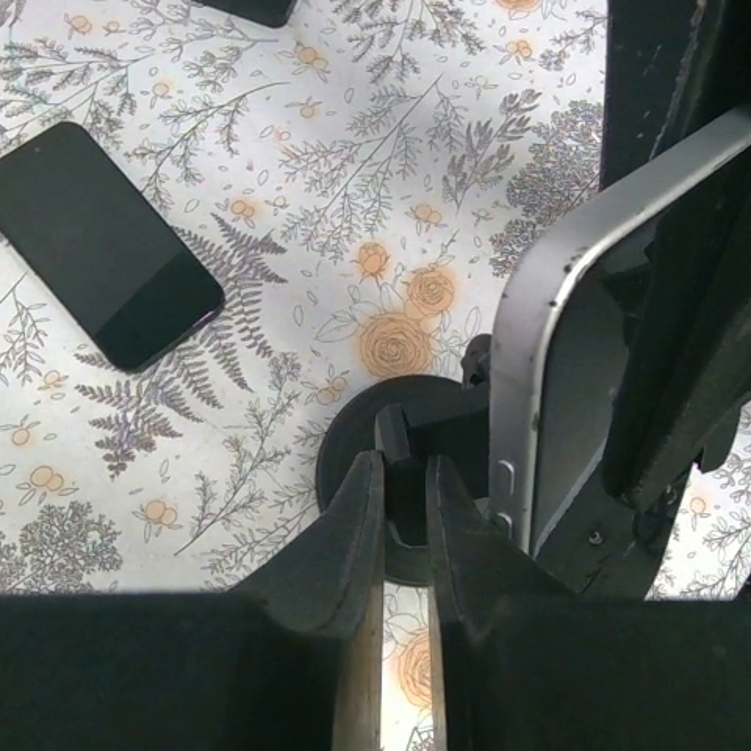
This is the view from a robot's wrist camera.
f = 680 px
Give me the width of the black phone near (136, 290), please. Measure in centimeters. Reply in plain English. Answer: I'd estimate 7.1 centimeters.
Along the viewing direction, how far away is the black phone near (136, 290)? Measure in centimeters. Reply in plain English. Answer: 36.7 centimeters from the camera.
